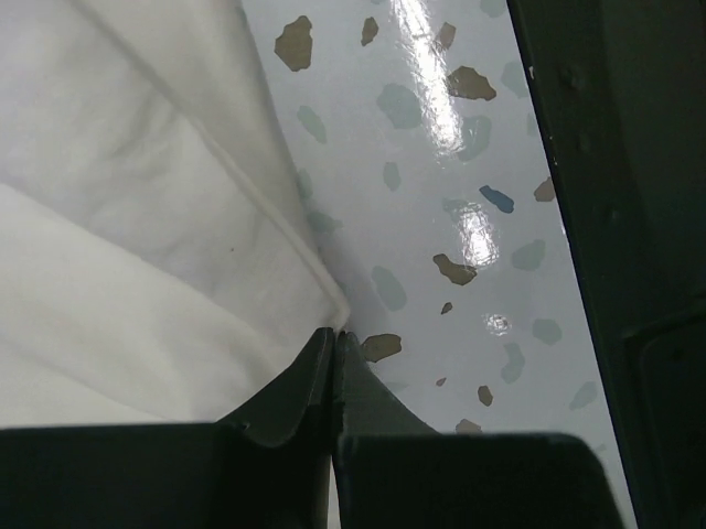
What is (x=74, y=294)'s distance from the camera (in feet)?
0.569

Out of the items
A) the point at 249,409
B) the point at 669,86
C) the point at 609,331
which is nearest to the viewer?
the point at 249,409

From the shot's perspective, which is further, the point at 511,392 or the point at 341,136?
the point at 511,392

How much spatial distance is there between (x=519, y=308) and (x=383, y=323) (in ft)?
0.194

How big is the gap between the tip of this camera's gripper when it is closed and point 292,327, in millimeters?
42

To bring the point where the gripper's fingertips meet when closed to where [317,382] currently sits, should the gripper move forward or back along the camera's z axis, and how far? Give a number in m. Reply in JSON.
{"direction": "back", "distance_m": 0.052}

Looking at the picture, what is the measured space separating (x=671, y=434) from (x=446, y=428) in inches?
3.94

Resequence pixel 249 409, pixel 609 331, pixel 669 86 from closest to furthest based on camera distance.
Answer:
pixel 249 409 < pixel 669 86 < pixel 609 331

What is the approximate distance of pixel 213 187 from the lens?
0.550 ft

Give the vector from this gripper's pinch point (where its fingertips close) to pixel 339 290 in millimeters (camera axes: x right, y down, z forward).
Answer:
(-1, -15, 34)

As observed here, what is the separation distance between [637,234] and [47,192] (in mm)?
236

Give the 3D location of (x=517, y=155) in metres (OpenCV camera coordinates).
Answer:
(0.064, -0.045, 0.173)

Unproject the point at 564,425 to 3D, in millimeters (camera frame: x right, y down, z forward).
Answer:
(94, 73, 197)

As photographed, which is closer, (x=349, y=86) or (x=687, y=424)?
(x=349, y=86)

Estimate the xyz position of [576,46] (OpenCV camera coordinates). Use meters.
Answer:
(0.082, -0.084, 0.161)

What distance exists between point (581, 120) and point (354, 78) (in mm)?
91

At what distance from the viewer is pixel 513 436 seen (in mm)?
34

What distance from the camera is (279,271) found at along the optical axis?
0.586 feet

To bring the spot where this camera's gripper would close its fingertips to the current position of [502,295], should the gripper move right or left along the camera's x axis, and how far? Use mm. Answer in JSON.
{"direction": "right", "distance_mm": 69}

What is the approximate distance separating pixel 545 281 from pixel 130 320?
0.572 ft

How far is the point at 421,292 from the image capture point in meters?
0.185

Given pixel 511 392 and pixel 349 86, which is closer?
pixel 349 86

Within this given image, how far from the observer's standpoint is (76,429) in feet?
0.111

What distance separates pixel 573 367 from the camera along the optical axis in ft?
0.628

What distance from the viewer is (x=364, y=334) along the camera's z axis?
0.189 metres

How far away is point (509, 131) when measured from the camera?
17.1cm

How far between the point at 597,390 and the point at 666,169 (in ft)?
0.326
